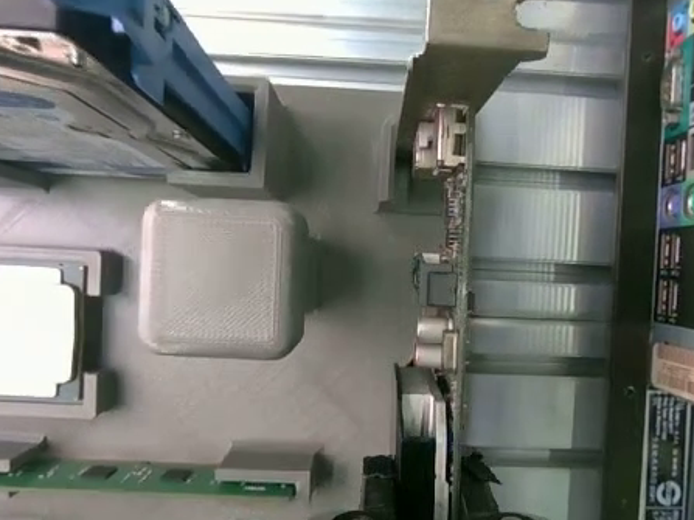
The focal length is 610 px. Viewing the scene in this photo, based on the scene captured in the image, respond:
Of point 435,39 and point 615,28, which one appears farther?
point 615,28

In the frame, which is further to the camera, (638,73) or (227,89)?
(638,73)

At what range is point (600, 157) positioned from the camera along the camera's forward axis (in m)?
0.252

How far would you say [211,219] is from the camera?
0.365 ft

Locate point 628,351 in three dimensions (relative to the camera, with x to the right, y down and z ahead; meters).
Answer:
(0.112, 0.036, 0.234)

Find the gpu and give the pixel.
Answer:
(435, 297)

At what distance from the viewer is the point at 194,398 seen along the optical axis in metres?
0.252

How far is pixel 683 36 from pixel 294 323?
19.6 cm

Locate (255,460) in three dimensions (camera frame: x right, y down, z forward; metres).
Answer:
(-0.036, 0.078, 0.239)

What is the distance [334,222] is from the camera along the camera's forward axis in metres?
0.251

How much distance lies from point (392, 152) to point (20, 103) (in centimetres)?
11.1

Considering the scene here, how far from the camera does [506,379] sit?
25.3 centimetres

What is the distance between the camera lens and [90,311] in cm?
24.7

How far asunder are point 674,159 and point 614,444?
115 mm

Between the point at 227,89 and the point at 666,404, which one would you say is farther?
the point at 666,404

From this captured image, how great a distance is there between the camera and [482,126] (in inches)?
10.06

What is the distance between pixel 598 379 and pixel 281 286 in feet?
0.619

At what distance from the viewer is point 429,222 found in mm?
250
